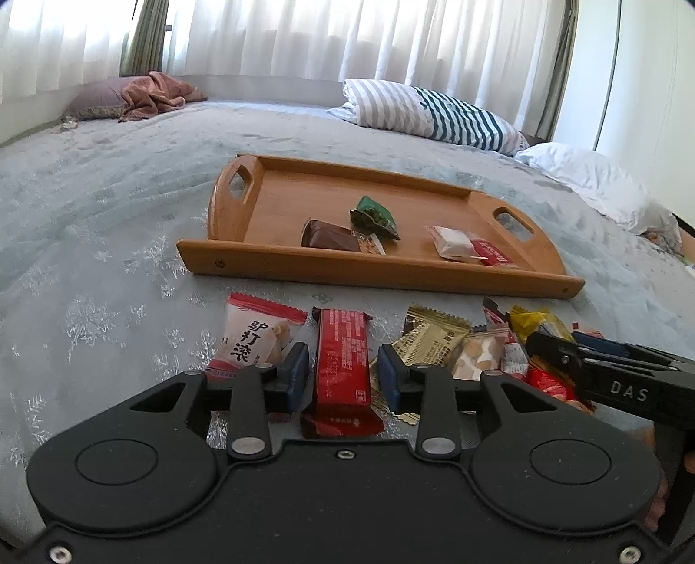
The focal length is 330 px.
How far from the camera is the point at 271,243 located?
260 millimetres

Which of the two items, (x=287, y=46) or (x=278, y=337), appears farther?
(x=287, y=46)

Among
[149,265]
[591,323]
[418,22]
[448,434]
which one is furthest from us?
[418,22]

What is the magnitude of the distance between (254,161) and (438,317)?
0.310 metres

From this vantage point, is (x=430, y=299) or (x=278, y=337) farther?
(x=430, y=299)

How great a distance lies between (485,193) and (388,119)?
0.787 m

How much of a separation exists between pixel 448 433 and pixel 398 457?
0.55 inches

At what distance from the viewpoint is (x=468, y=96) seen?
154.5 cm

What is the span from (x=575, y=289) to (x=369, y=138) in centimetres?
74.5

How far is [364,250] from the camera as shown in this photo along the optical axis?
257 mm

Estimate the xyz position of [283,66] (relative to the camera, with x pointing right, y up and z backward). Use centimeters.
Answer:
(-32.2, 106.8, -140.0)

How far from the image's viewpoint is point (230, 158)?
1.442 feet

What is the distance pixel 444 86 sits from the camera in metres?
1.522

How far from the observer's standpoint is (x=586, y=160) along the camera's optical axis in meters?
1.021

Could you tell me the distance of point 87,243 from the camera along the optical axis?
0.678 feet

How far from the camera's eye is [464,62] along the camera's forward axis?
1.438 m

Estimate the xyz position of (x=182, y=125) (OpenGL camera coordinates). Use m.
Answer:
(-0.433, 0.392, -0.713)

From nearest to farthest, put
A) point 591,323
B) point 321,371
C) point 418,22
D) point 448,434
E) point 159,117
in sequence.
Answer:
point 448,434
point 321,371
point 591,323
point 159,117
point 418,22

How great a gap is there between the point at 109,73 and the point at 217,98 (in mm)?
630

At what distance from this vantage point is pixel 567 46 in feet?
4.088

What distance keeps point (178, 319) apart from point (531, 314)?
0.236 metres

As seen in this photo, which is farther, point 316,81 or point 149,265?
point 316,81

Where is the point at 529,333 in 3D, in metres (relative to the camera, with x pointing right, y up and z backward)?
(0.126, -0.041, -0.194)
